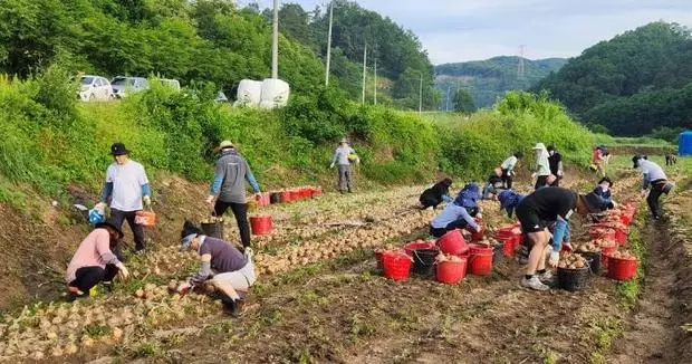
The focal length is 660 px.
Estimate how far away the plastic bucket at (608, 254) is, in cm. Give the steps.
Edge pixels: (617, 243), (603, 266)
Actual size ≈ 40.2 cm
Size in pixels = sqrt((617 - 603)^2 + (266 - 243)^2) = 27 px
Depth = focal length * actual size / size in pixels = 660 * 40.2 / 27 = 982.7 cm
